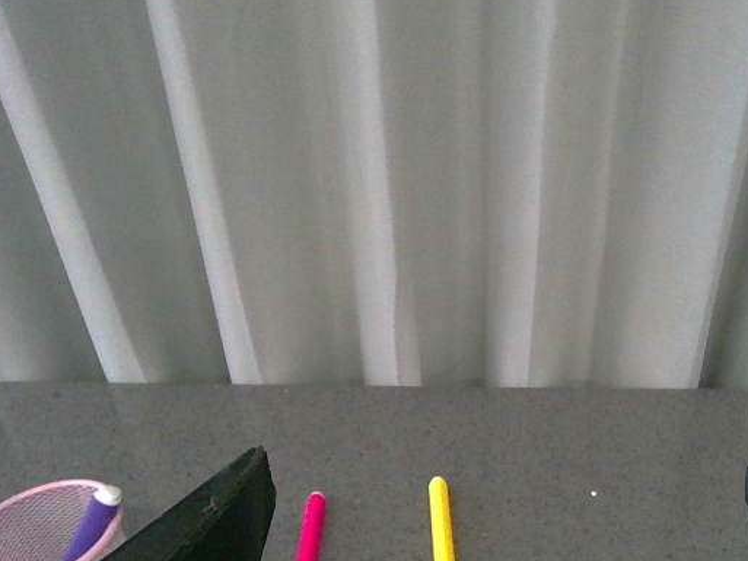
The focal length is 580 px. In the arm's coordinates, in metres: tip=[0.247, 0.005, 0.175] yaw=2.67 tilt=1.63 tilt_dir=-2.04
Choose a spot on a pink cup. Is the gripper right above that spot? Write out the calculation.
Pink cup: at (43, 542)
Where the gripper would land: below the picture
Gap right in the picture ~ -0.295 m
Gap up in the picture ~ 0.204 m
Picture right, in the arm's axes = (cos(yaw), sin(yaw)) = (cos(2.67), sin(2.67)) = (-0.891, 0.454)
Picture up, in the arm's axes = (-sin(yaw), cos(yaw)) = (-0.454, -0.891)
Move = gap right * picture right + gap up * picture up = -0.295 * (-0.891, 0.454) + 0.204 * (-0.454, -0.891) = (0.170, -0.316) m
Goal = tip + move = (0.247, 0.005) + (0.170, -0.316) = (0.417, -0.311) m
Distance to move = sqrt(0.170**2 + (-0.316)**2) = 0.359 m
Lined up (within 0.02 m)? 0.359 >= 0.02, so no
